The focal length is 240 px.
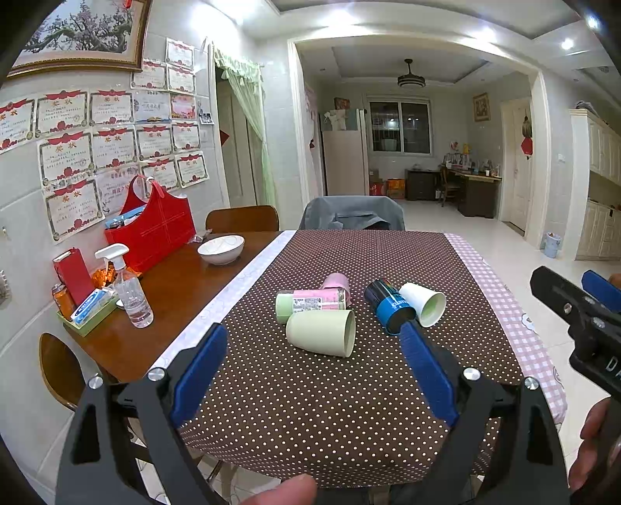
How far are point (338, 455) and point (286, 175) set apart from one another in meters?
2.525

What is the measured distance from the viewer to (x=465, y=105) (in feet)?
11.651

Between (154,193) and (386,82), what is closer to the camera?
(154,193)

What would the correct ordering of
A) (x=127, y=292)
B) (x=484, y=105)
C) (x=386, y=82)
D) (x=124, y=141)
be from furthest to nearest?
(x=386, y=82) > (x=484, y=105) > (x=124, y=141) > (x=127, y=292)

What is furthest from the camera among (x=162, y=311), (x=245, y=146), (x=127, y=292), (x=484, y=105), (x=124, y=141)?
(x=484, y=105)

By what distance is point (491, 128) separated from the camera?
9.278 ft

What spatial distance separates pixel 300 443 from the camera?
238 millimetres

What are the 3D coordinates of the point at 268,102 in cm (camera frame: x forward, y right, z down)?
(212.9, -47.6, -168.3)

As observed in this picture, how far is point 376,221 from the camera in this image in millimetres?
1102

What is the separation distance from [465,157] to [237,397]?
5512 millimetres

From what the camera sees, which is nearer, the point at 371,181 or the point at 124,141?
the point at 124,141

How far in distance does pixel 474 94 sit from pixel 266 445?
220.41 inches

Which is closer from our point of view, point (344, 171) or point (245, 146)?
point (245, 146)

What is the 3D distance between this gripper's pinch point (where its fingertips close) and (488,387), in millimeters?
96

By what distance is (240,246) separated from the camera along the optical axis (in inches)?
29.96

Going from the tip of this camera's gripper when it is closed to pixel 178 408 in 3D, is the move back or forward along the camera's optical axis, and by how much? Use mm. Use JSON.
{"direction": "back", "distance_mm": 72}

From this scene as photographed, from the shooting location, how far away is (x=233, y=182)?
239.4cm

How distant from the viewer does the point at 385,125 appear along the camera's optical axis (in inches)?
170.86

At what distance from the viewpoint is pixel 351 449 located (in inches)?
8.84

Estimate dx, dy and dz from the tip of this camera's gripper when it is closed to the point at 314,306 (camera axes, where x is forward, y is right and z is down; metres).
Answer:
(0.299, 0.004, 0.050)

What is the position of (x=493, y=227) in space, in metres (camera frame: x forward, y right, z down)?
(2.850, 2.761, -0.488)

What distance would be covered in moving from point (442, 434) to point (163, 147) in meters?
1.502

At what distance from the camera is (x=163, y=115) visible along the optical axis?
93.8 cm

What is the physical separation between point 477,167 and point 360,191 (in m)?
2.579

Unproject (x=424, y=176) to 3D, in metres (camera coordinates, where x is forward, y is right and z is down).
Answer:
(4.244, 2.256, -1.682)

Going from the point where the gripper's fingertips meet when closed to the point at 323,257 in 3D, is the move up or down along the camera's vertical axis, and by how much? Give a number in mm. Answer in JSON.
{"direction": "up", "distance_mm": 43}

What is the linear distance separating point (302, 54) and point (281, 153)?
1652 millimetres
